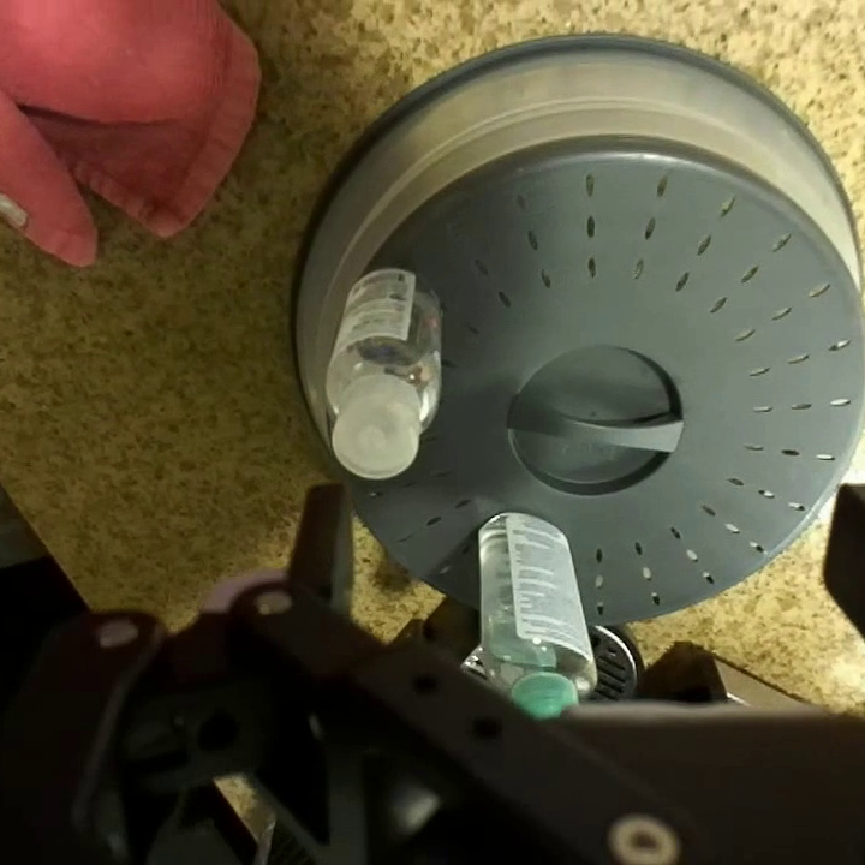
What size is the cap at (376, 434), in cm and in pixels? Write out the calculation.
Actual size ≈ 2.9 cm
Edges: (376, 375), (376, 478)
Size in pixels = 478 - 375 = 103 px
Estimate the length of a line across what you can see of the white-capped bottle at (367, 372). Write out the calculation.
Actual size ≈ 3.4 cm
Edges: (327, 371), (440, 376)
Size in pixels = √((440 - 327)² + (376 - 371)²) = 113 px
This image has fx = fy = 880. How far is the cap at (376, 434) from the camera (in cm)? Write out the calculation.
Distance = focal length × actual size / size in pixels = 880 × 2.9 / 103 = 24.8 cm
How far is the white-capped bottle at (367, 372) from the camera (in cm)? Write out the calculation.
Distance = focal length × actual size / size in pixels = 880 × 3.4 / 113 = 26.5 cm
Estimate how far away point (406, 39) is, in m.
0.35
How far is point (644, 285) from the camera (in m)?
0.32
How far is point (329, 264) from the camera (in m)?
0.37
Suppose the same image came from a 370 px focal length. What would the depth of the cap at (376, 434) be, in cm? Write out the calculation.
Distance = focal length × actual size / size in pixels = 370 × 2.9 / 103 = 10.4 cm
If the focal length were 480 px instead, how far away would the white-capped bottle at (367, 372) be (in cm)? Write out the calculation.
Distance = focal length × actual size / size in pixels = 480 × 3.4 / 113 = 14.4 cm
